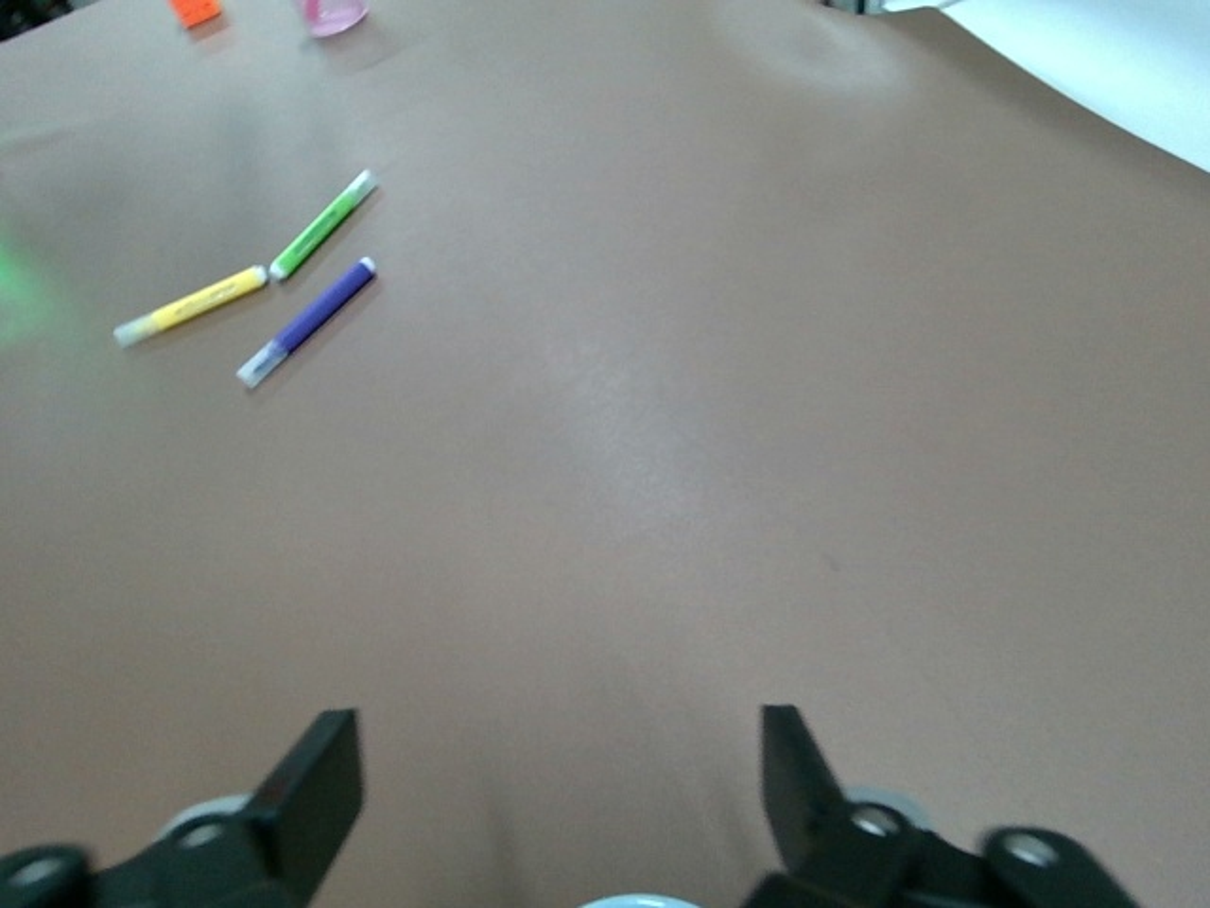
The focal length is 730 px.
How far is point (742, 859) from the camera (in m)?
0.274
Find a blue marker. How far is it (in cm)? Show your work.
Pixel: (360, 275)
Edge pixels: (243, 382), (374, 261)
Apparent span = sqrt((374 - 243)^2 + (382 - 261)^2) = 178 px
True span: about 13.3 cm
Distance from the camera = focal length * true span / apparent span = 730 * 13.3 / 178 = 54.5 cm
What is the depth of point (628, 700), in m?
0.321
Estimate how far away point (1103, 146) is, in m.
0.453
